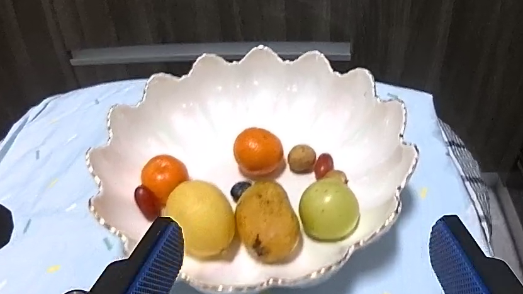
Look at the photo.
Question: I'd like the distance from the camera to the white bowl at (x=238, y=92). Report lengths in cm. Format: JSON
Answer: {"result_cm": 43.0}

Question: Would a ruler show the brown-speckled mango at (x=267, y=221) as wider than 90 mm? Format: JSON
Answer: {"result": false}

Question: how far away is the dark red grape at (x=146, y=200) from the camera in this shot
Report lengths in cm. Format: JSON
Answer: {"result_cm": 30.7}

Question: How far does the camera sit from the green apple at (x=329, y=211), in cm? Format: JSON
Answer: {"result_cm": 29.2}

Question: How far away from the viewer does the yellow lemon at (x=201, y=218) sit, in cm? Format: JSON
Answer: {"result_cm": 27.6}

